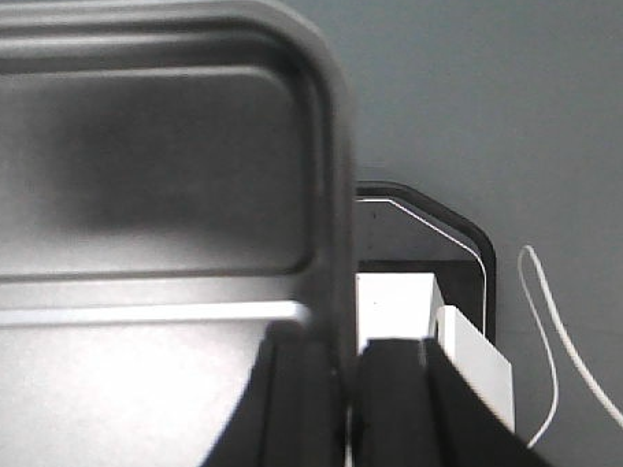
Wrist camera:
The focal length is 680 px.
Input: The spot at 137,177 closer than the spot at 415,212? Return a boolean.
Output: true
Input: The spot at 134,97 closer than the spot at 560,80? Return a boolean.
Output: true
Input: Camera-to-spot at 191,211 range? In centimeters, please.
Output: approximately 14.5 cm
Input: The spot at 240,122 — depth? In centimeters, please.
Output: approximately 13.8 cm
